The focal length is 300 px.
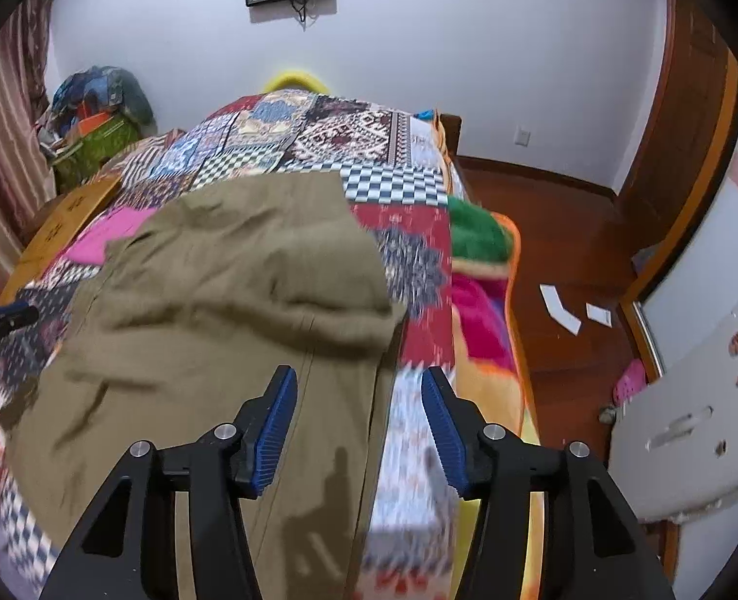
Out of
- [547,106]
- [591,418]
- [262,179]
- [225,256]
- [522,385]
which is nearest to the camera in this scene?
[225,256]

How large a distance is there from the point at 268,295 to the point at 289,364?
61 mm

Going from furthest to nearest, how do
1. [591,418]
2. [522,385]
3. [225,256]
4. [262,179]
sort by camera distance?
[591,418], [262,179], [522,385], [225,256]

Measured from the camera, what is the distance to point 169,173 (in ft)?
1.696

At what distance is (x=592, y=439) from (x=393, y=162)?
922 millimetres

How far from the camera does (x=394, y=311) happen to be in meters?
0.253

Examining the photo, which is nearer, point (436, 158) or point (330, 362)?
point (330, 362)

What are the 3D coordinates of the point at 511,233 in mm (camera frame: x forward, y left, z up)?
(348, -182, 85)

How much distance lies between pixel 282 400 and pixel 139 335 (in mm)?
206

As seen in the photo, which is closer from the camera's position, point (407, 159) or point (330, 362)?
point (330, 362)

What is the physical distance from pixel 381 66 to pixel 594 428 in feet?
5.571

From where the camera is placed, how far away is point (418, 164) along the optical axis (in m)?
0.433

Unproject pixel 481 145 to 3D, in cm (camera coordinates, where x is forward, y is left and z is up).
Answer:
(145.2, -63.9, 86.8)

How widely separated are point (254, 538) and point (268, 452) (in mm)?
126

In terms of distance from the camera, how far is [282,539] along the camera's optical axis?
0.136 metres

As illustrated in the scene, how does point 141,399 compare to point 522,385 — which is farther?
point 522,385

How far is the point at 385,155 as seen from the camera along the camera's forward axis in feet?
1.458

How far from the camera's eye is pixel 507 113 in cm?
127.2

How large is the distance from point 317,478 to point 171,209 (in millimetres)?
362

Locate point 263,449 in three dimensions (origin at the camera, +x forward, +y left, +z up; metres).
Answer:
(0.070, 0.028, -0.040)

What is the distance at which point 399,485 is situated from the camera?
0.176 meters

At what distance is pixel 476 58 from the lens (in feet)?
3.430

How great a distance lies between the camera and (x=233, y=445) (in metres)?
0.067
